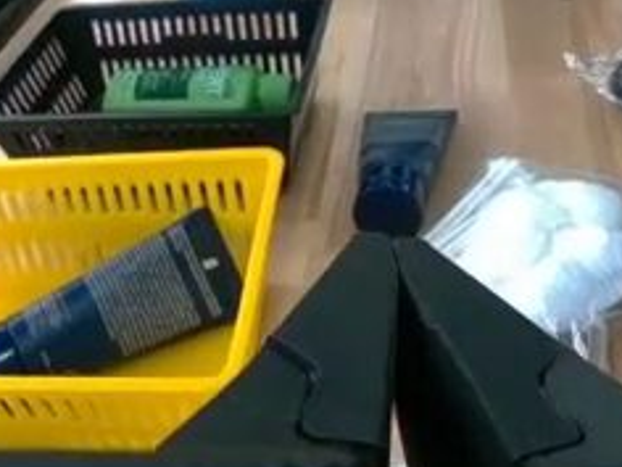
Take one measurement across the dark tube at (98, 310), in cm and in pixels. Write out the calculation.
Actual span ≈ 3.4 cm
Opposite edges: (82, 277), (123, 359)
Span in pixels = √((123 - 82)² + (359 - 277)²) = 92 px
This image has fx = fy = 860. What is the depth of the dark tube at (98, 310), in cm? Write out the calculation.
Distance from the camera = focal length × actual span / span in pixels = 860 × 3.4 / 92 = 31.8 cm
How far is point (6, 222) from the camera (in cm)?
35.3
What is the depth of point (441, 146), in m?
0.390
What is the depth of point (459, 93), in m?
0.442
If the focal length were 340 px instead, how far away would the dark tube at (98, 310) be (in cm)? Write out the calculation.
Distance from the camera = focal length × actual span / span in pixels = 340 × 3.4 / 92 = 12.6 cm
